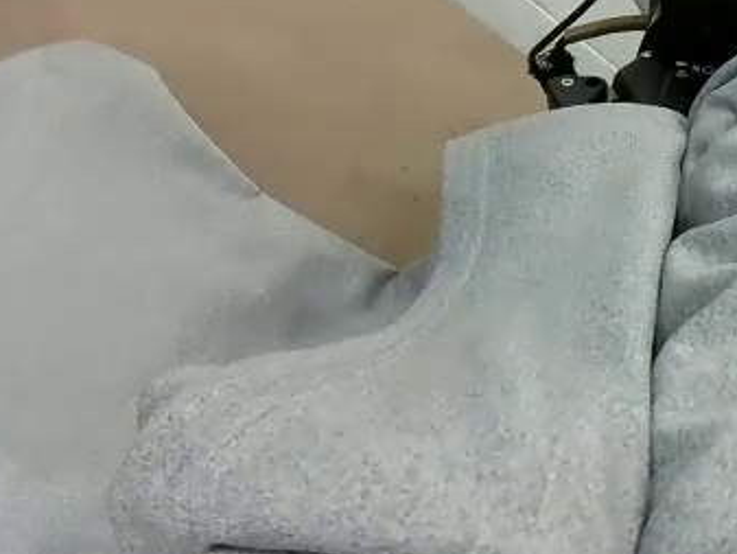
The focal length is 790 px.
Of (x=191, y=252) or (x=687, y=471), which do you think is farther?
(x=191, y=252)

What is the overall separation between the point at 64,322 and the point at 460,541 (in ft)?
0.84

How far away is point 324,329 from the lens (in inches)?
14.80

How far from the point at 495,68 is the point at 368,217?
28.0 cm

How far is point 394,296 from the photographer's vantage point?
0.41m

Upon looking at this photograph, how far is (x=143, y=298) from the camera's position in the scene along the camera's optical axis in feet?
1.10

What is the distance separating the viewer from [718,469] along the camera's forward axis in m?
0.10

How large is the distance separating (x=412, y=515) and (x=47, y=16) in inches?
16.11

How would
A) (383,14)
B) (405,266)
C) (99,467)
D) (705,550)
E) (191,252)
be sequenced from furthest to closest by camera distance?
1. (383,14)
2. (405,266)
3. (191,252)
4. (99,467)
5. (705,550)

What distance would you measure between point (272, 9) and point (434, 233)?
20.5 cm

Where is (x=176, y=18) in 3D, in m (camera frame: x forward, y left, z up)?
(0.471, 0.125, 0.158)

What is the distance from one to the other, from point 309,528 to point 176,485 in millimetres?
21

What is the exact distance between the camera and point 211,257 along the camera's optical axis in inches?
14.52

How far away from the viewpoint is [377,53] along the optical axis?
1.870 ft

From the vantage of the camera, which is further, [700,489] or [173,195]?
[173,195]

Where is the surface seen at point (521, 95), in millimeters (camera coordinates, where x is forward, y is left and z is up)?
(646, -128, 153)

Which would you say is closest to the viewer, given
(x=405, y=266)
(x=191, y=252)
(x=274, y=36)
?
(x=191, y=252)

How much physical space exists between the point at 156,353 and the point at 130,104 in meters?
0.15

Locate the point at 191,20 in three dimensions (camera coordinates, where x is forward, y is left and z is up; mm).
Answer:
(477, 116, 159)

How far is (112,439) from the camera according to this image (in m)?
0.29

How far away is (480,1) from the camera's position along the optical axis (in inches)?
61.79

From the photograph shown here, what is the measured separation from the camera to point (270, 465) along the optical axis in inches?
4.00
